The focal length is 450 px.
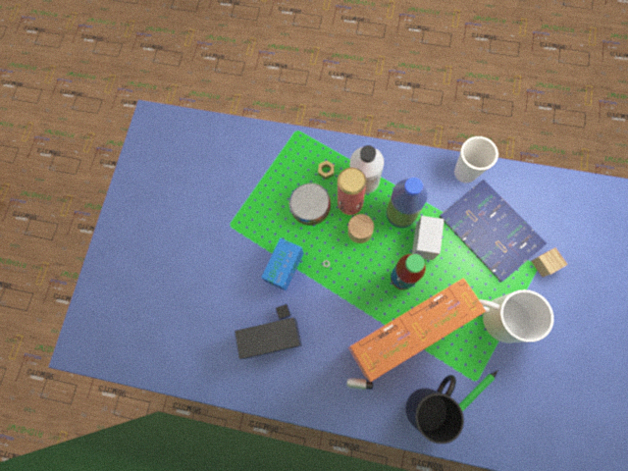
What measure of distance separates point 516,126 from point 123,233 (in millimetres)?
1499

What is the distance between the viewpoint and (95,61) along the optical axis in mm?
1933

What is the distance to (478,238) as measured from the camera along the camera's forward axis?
2.972ft

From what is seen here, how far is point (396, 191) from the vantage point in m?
0.821

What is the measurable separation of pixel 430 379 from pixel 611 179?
564mm

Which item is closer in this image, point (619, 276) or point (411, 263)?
point (411, 263)

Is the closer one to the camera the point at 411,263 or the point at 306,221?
the point at 411,263

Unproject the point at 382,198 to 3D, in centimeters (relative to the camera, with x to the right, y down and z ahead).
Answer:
(14.4, -7.8, 95.0)

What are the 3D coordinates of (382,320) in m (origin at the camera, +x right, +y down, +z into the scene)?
(0.135, 0.168, 0.886)

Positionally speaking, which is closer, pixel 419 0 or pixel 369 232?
pixel 369 232

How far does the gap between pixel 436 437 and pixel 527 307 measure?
30.2cm

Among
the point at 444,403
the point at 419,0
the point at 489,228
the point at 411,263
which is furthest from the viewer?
the point at 419,0

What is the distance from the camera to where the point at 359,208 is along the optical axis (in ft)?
3.018

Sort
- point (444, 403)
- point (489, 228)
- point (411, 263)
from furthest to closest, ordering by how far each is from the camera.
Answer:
point (489, 228) > point (444, 403) > point (411, 263)

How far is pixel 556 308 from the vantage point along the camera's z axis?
0.874 m

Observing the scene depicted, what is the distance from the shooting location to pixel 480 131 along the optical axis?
1755mm

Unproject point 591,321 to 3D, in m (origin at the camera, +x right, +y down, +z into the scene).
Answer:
(0.534, 0.165, 0.864)

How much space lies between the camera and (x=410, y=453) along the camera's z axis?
1478 millimetres

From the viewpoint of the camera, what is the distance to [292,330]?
0.830 m

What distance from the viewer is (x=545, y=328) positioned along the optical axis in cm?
78.7

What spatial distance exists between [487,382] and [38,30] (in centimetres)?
226.0

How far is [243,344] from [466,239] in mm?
485

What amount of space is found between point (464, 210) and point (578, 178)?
0.832 ft
